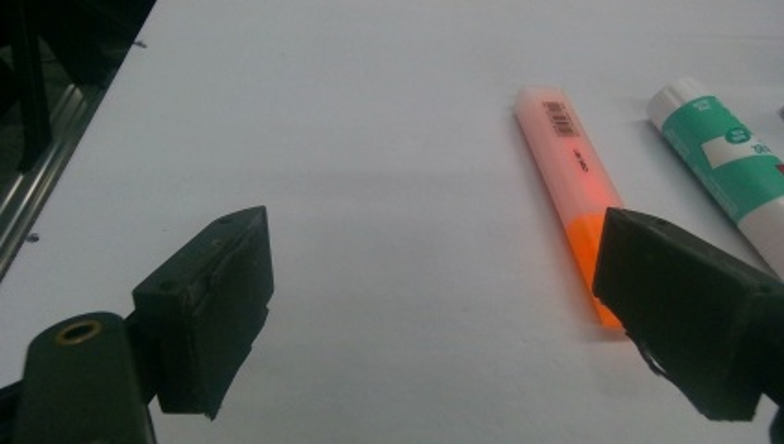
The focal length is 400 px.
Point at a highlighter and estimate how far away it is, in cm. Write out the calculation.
Location: (570, 191)
Endpoints: (559, 212), (614, 190)
Size in the image = sqrt((614 - 559)**2 + (212 - 190)**2) = 59 px
Actual size ~ 2.3 cm
Depth = focal length * actual size / size in the image = 400 * 2.3 / 59 = 15.6 cm
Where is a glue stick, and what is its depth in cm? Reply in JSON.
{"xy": [723, 163], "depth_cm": 16.7}
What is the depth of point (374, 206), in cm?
16.4
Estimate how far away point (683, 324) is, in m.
0.074
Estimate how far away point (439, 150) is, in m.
0.185
